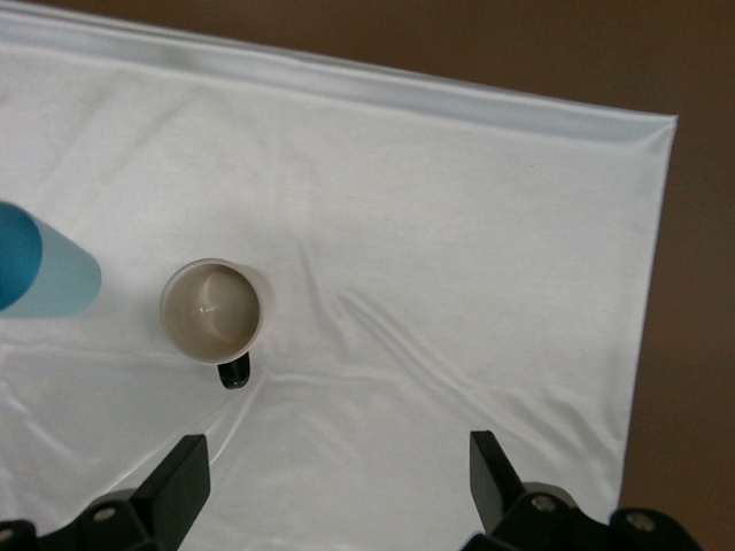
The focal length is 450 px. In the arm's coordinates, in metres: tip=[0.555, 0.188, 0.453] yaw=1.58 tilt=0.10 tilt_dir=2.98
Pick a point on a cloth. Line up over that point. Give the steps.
Cloth: pixel (450, 235)
Spot straight below the gripper: (353, 329)
Gap right in the image ≈ 0.104 m
Gap up in the image ≈ 0.094 m
Image right, in the arm's axes = (cos(yaw), sin(yaw)) = (cos(1.58), sin(1.58)) = (-0.009, 1.000)
Image up, in the arm's axes = (-sin(yaw), cos(yaw)) = (-1.000, -0.009)
Move = gap right × image right + gap up × image up = 0.104 × (-0.009, 1.000) + 0.094 × (-1.000, -0.009) = (-0.095, 0.103) m
Target = tip + move = (0.555, 0.188) + (-0.095, 0.103) = (0.460, 0.291) m
Length of the move = √((-0.095)² + 0.103²) = 0.140 m
Lined up before the move (within 0.02 m)? 0.140 ≥ 0.02, so no
